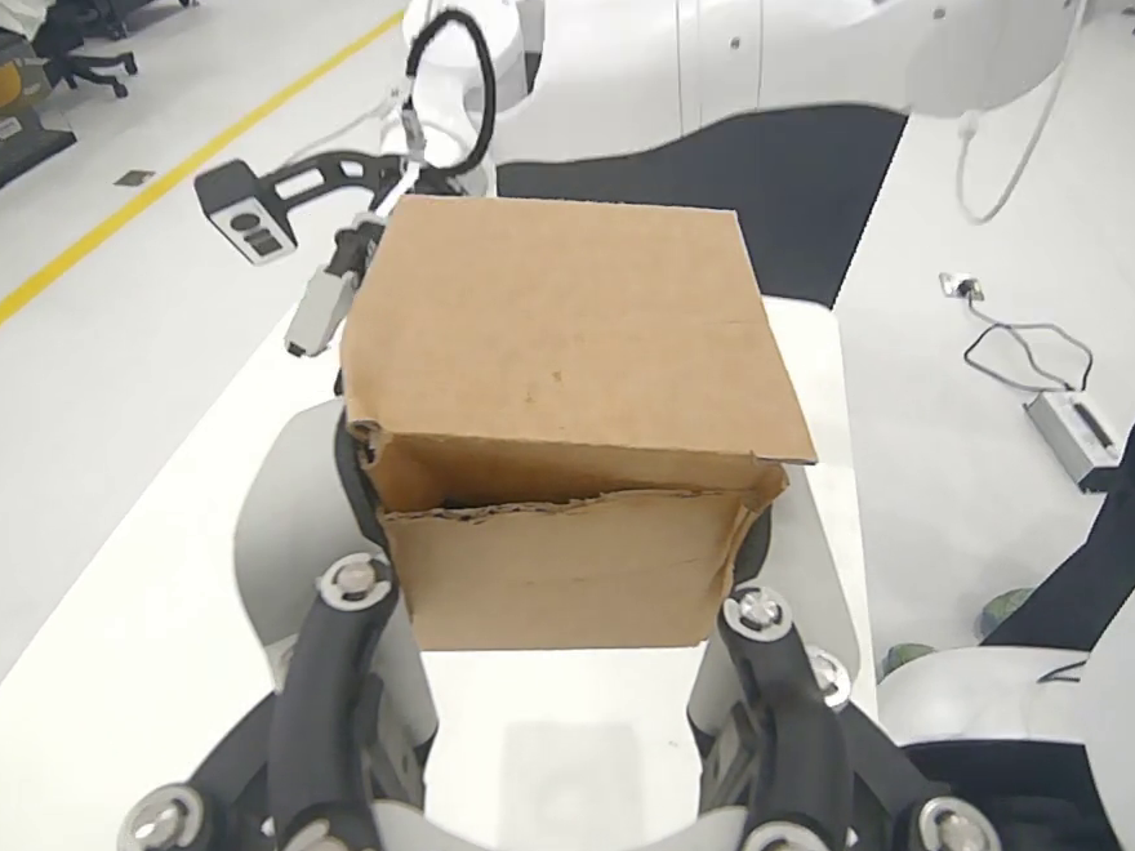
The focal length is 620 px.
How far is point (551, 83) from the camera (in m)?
0.374
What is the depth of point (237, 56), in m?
3.226
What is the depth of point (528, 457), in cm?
9.8
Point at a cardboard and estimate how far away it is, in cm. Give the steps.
Location: (570, 402)
Edges: (350, 425), (802, 417)
Size in pixels = sqrt((802 - 350)^2 + (425 - 417)^2) = 452 px
True size ≈ 7.3 cm
Depth = focal length * true size / size in pixels = 620 * 7.3 / 452 = 10.0 cm
